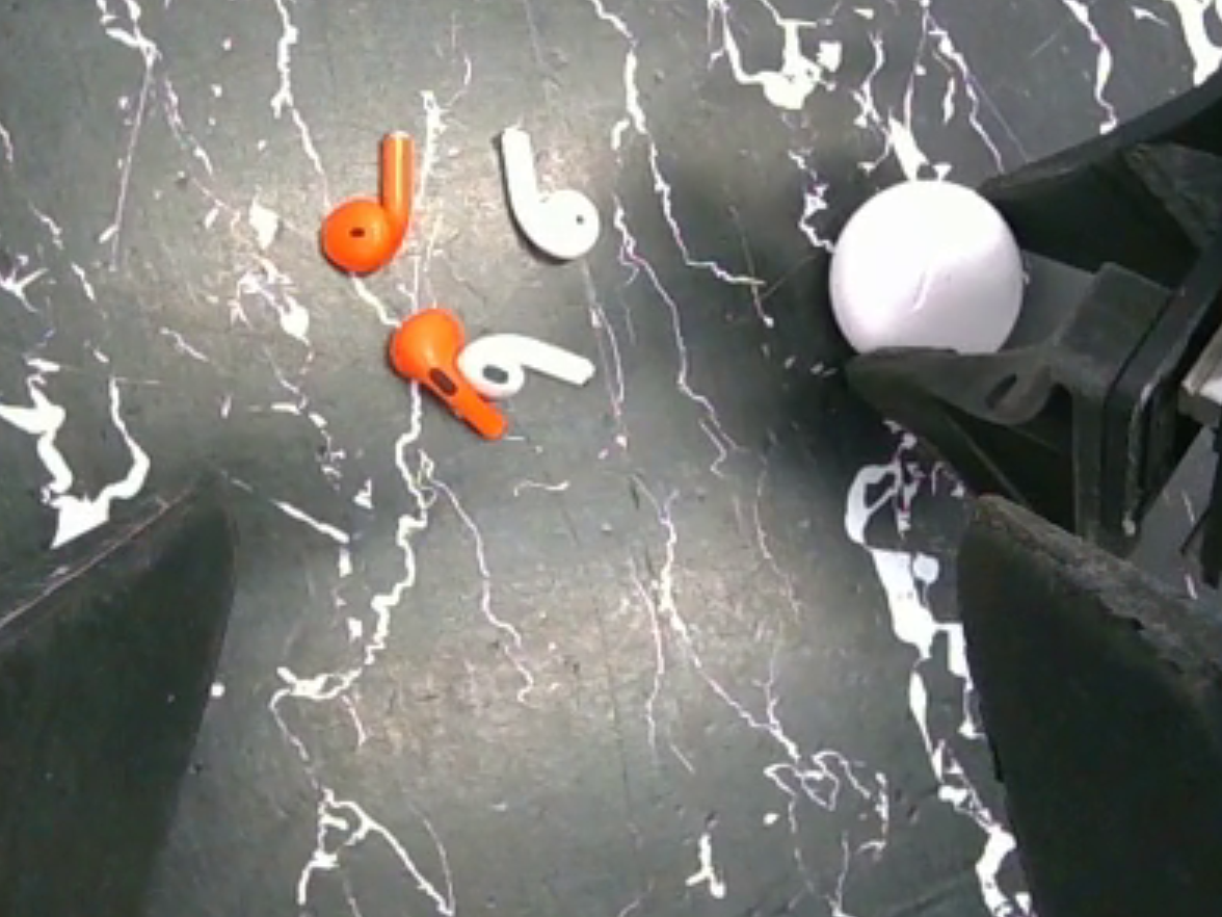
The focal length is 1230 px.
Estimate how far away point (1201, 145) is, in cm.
24.4
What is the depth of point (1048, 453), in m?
0.242
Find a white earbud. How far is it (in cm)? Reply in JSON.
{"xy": [559, 223], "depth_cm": 28.3}
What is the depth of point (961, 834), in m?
0.316
